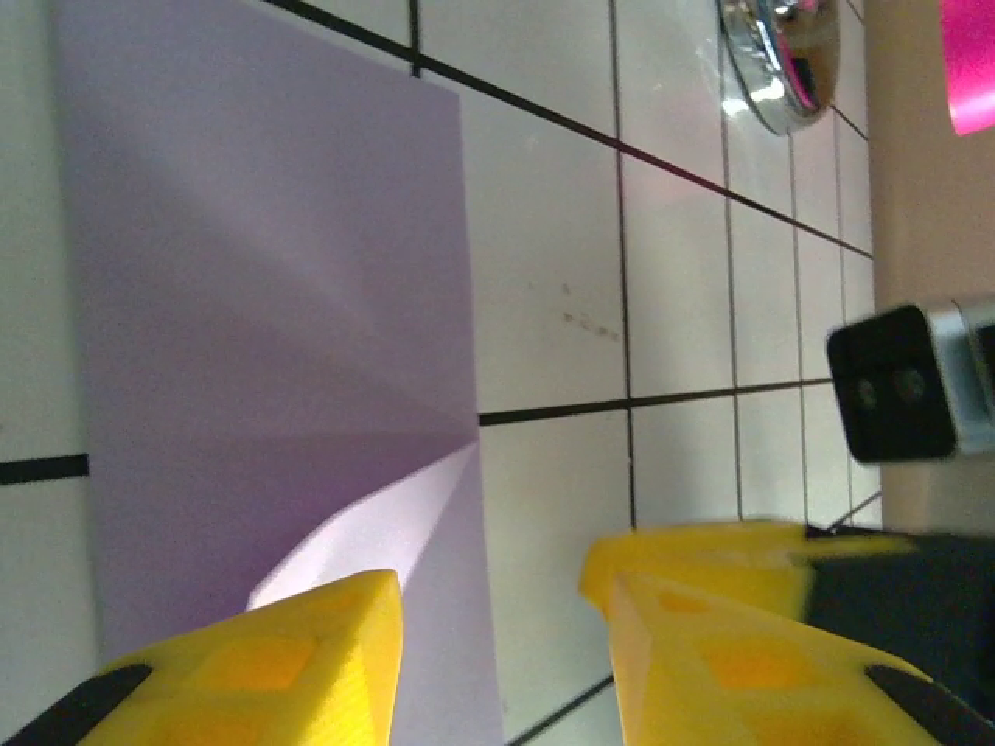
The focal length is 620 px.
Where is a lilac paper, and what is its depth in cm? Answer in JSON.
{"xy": [265, 179], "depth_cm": 13.5}
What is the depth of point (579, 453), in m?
0.215
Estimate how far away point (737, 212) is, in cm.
32.0
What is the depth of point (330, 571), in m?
0.144
